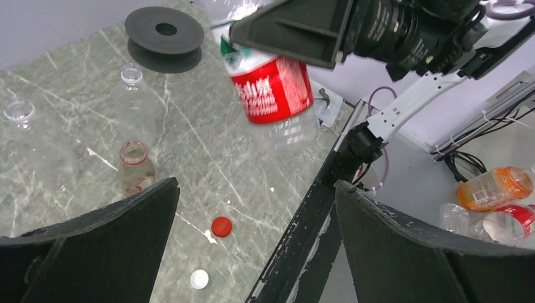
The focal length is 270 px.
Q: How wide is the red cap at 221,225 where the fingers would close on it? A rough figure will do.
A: about 4 centimeters
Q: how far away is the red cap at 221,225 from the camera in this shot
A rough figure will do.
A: about 54 centimeters
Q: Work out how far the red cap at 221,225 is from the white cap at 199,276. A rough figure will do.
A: about 10 centimeters
